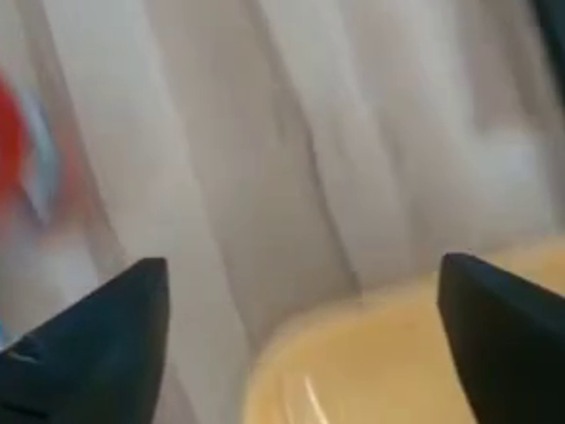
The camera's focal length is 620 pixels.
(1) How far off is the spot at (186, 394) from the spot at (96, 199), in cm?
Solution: approx. 9.7 cm
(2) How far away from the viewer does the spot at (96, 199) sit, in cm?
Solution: approx. 28.1 cm
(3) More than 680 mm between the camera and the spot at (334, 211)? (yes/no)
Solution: no
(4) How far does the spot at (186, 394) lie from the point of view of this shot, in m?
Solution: approx. 0.283 m
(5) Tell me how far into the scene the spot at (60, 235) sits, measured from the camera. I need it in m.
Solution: approx. 0.278 m
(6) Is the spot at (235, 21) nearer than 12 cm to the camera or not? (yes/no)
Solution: no
